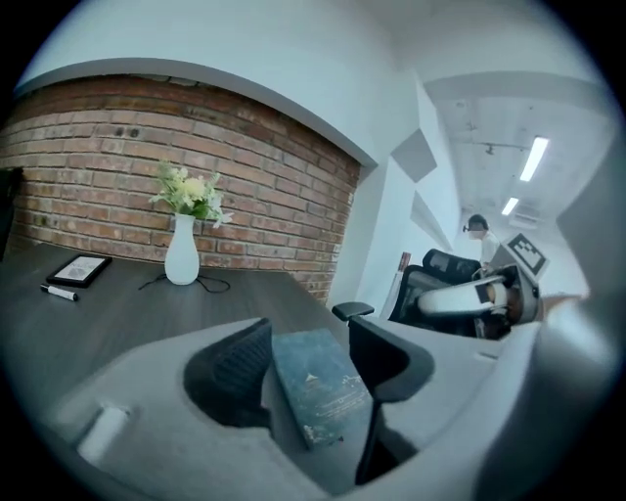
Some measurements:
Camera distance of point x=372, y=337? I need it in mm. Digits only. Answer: 68
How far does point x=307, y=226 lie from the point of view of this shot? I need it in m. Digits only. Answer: 0.728
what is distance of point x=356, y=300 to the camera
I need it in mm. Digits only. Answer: 798
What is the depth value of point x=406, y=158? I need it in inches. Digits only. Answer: 27.5
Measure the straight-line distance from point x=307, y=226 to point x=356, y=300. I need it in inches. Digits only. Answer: 19.7
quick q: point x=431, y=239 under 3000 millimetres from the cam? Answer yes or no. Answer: yes
